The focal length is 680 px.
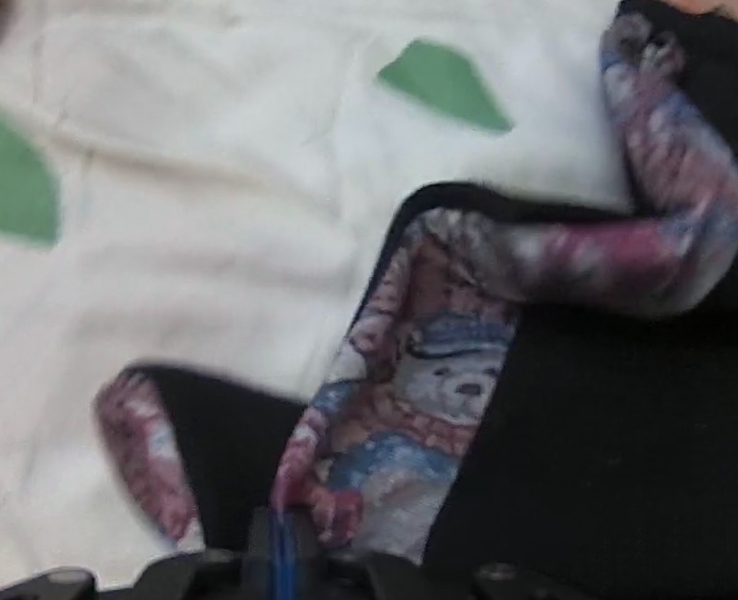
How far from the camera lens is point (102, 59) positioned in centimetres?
23.2

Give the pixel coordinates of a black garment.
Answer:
(689, 435)

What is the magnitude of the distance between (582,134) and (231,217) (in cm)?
14.6

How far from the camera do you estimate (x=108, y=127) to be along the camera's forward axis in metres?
0.222

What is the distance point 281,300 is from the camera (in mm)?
217

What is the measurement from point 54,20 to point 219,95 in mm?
77

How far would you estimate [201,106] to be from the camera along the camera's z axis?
23.6 cm

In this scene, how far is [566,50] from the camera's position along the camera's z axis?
0.922 feet

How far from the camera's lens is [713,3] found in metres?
0.321

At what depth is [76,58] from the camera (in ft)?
0.751

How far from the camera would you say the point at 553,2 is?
29.1cm

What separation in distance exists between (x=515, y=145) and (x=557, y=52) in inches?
2.45

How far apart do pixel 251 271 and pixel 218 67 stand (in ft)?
0.284

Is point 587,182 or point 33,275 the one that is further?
point 587,182

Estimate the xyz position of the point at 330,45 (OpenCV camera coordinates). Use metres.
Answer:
(-0.013, -0.102, 0.258)

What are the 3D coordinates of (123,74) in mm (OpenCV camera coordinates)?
(-89, -87, 233)
